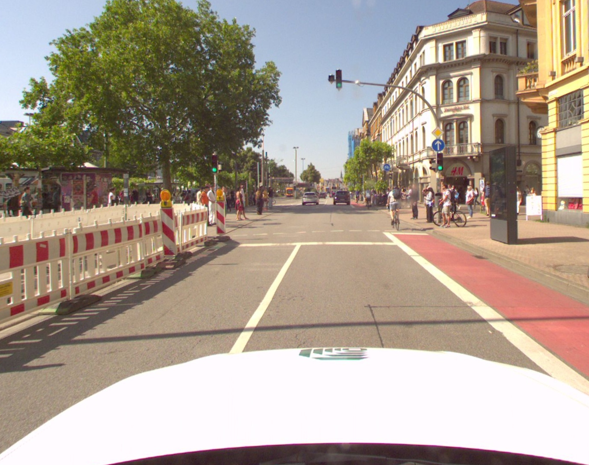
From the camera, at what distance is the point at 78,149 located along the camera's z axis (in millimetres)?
22050

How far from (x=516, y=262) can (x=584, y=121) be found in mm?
9448

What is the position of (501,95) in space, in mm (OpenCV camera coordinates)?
(18649, -12097, 35092)

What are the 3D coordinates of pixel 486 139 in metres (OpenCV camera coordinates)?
(16.81, -7.99, 34.58)

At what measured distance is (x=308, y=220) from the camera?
2041 centimetres

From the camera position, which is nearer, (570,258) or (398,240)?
(570,258)

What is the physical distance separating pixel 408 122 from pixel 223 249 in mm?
39760

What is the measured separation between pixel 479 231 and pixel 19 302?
12.6 m

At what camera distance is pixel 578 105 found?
51.6 ft

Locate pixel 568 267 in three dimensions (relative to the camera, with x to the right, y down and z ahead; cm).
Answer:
(507, 64, 742)

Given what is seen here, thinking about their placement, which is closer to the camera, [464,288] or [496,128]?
[464,288]

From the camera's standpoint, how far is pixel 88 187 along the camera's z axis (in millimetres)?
25383

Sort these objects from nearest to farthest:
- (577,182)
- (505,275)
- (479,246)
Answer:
(505,275)
(479,246)
(577,182)

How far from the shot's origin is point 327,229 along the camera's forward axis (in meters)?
15.6

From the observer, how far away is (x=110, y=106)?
28025mm

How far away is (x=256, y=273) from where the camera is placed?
7894 mm

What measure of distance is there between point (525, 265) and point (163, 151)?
99.8ft

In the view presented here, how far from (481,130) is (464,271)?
3147 centimetres

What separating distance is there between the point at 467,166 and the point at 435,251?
95.1 feet

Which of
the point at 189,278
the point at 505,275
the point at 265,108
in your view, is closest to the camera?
the point at 505,275

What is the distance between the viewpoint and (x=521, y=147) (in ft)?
116

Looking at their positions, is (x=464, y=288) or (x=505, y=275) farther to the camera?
(x=505, y=275)

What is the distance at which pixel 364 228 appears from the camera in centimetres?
1618
